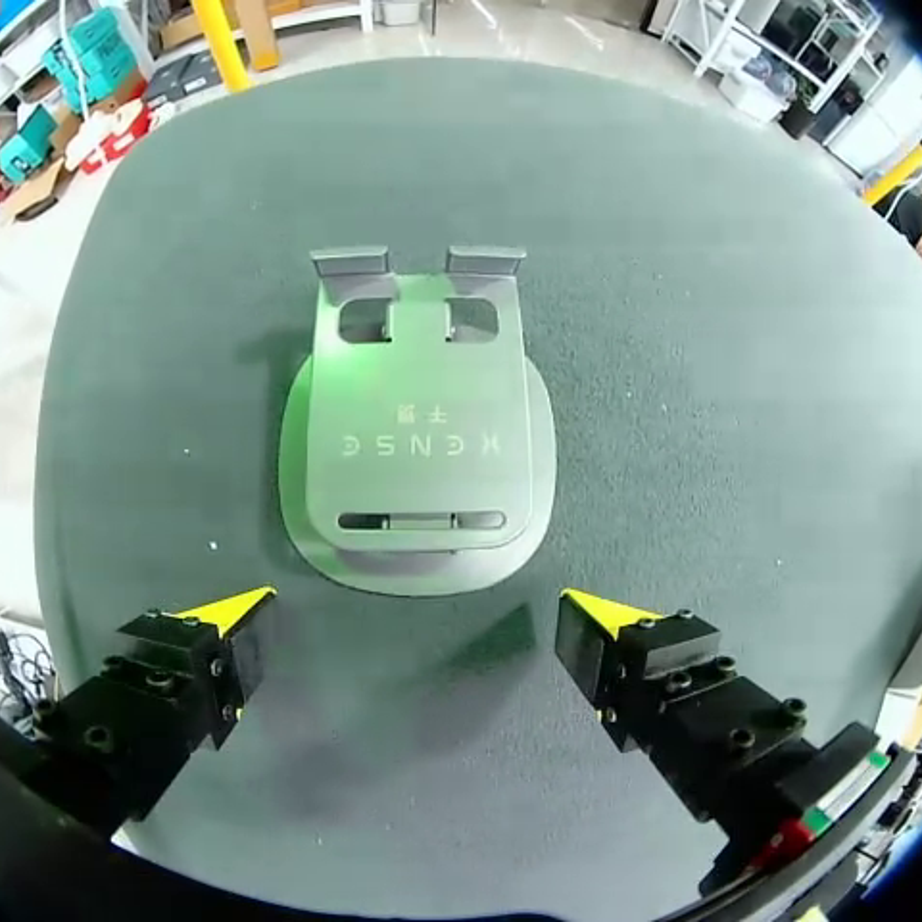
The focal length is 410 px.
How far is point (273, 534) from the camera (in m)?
0.118
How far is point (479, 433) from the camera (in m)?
0.103
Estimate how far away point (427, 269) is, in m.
0.131
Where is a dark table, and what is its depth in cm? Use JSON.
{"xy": [727, 385], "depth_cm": 12.6}
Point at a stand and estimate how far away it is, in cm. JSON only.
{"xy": [413, 433], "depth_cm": 10.3}
